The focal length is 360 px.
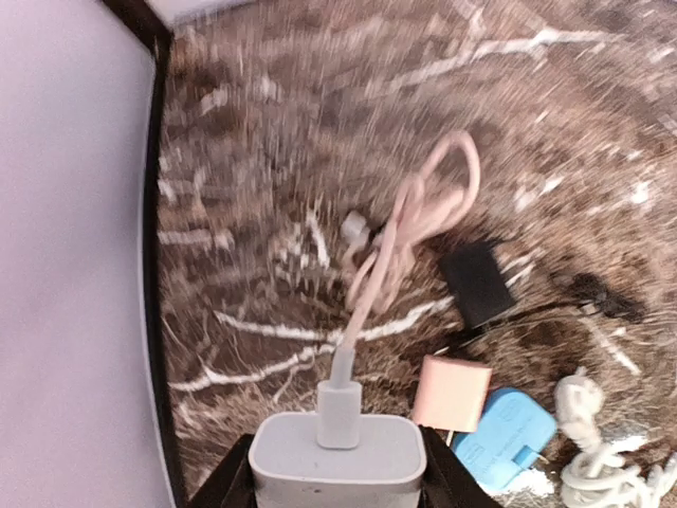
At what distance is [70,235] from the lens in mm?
230

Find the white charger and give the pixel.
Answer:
(336, 463)

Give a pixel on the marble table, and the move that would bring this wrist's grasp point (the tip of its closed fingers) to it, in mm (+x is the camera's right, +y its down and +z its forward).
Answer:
[592, 138], offset (210, -149, 137)

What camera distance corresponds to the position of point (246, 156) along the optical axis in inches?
10.62

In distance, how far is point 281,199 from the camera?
0.260m

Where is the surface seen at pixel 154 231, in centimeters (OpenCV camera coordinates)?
(-14.7, -2.0, 28.2)

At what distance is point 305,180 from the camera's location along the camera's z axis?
0.852 feet

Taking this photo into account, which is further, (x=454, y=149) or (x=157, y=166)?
(x=157, y=166)

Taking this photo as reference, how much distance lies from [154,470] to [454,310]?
301mm

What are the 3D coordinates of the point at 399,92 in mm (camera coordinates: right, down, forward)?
(54, -126, 258)

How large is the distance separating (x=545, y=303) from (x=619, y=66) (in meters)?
0.243

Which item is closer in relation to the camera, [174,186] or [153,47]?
[174,186]

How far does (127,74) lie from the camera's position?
305 mm

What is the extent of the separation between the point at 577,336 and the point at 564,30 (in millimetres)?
272

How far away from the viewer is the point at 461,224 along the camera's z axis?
0.238m

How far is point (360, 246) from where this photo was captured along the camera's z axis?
247 millimetres

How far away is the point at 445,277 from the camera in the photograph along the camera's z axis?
0.218 metres

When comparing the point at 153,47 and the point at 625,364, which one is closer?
the point at 625,364

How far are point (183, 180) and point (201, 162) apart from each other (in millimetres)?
21

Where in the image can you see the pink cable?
(407, 228)
